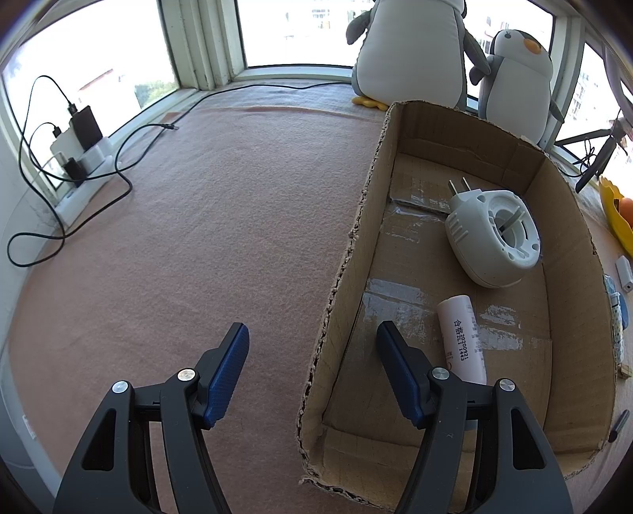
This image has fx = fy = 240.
**Question:** I'm wondering how far the point at (211, 79) is from the point at (510, 256).
A: 60.6 centimetres B: 96.9 centimetres C: 154.9 centimetres
**Answer:** A: 60.6 centimetres

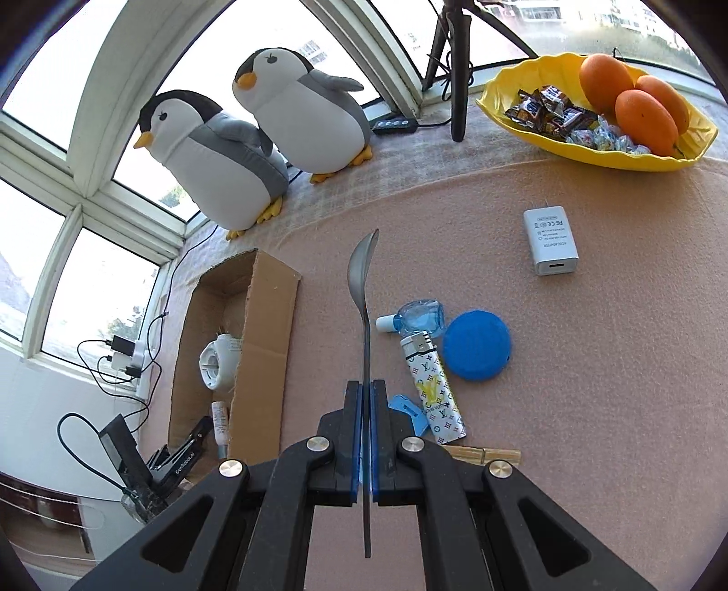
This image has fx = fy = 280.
**Question:** I'm wondering how far the point at (177, 137) is from the point at (134, 358).
A: 52.7 centimetres B: 89.0 centimetres
**Answer:** A: 52.7 centimetres

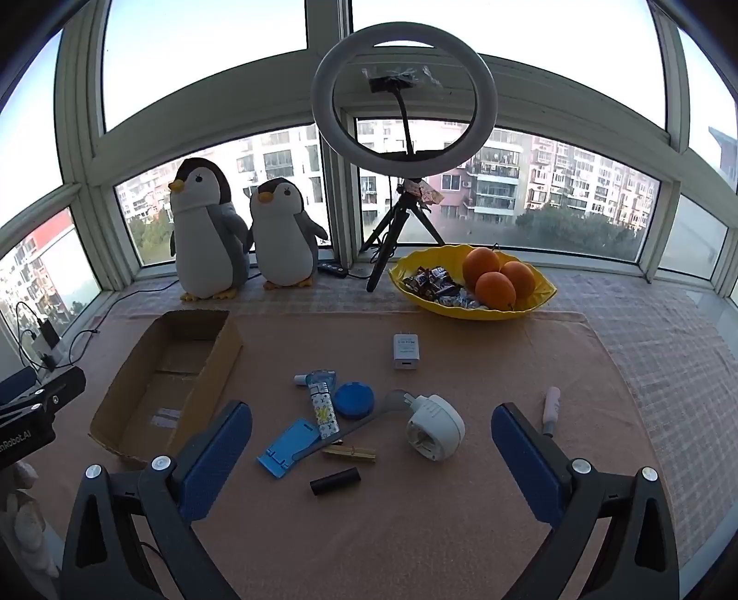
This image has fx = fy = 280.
**Question:** I'm wondering how far the point at (140, 305) is from the point at (225, 230).
A: 15.8 centimetres B: 71.0 centimetres C: 150.6 centimetres D: 33.5 centimetres
**Answer:** D: 33.5 centimetres

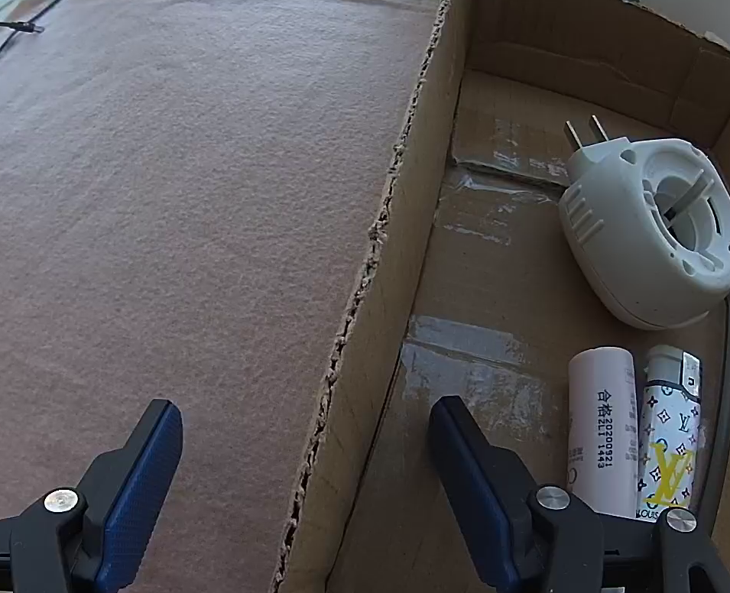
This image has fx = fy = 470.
**Question:** I'm wondering how far the point at (595, 209) is from the point at (686, 126).
A: 9.5 centimetres B: 15.0 centimetres C: 23.6 centimetres
**Answer:** B: 15.0 centimetres

